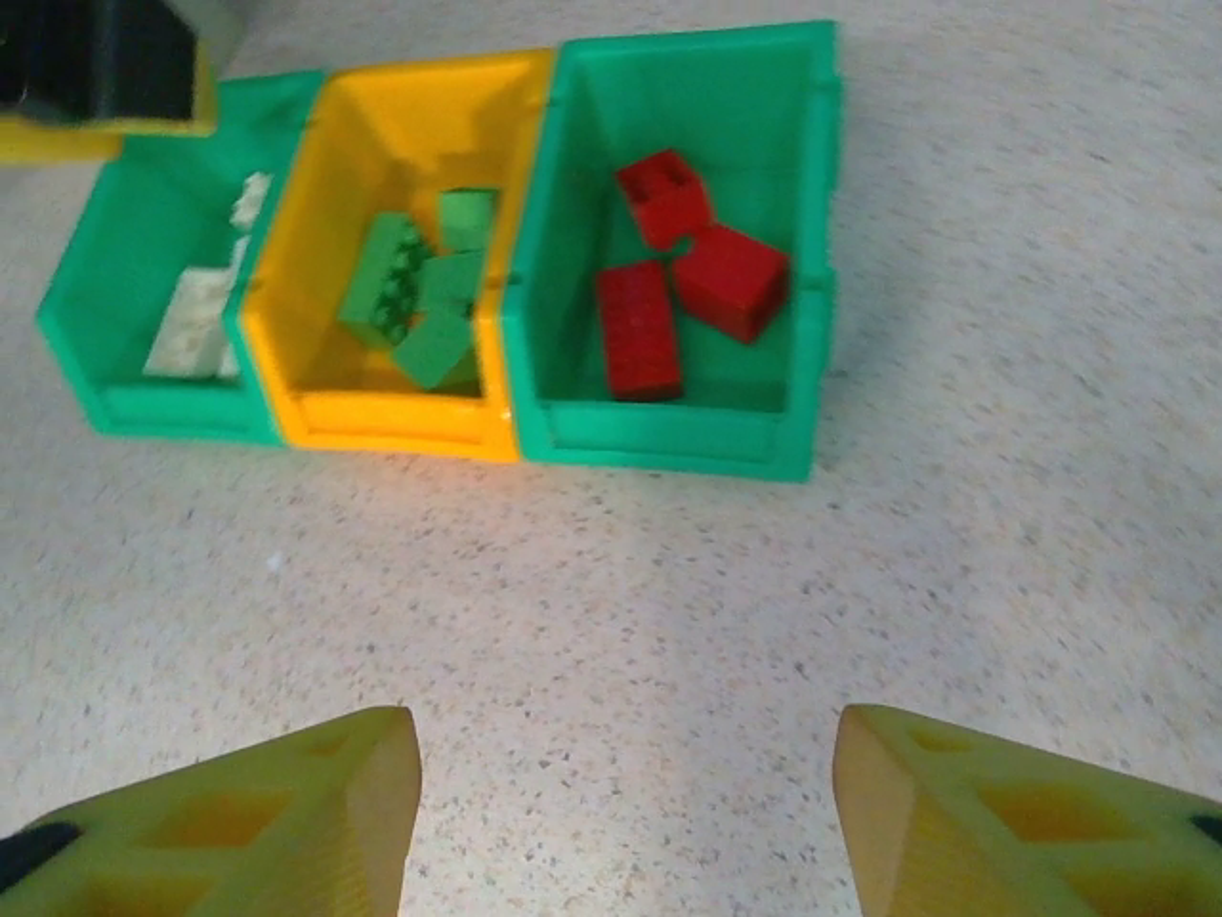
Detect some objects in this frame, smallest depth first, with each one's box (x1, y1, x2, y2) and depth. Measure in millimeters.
- red toy brick: [617, 149, 714, 250]; 318 mm
- red toy brick: [672, 225, 789, 344]; 318 mm
- red toy brick: [596, 262, 682, 401]; 332 mm
- green plastic bin: [502, 21, 840, 481]; 334 mm
- green toy brick: [439, 350, 479, 394]; 342 mm
- green toy brick: [391, 311, 474, 390]; 343 mm
- green toy brick: [338, 212, 430, 348]; 362 mm
- green toy brick: [418, 250, 485, 317]; 374 mm
- green toy brick: [439, 187, 496, 252]; 376 mm
- yellow plastic bin: [241, 50, 554, 462]; 387 mm
- white toy brick: [143, 269, 231, 378]; 399 mm
- green plastic bin: [38, 71, 325, 443]; 404 mm

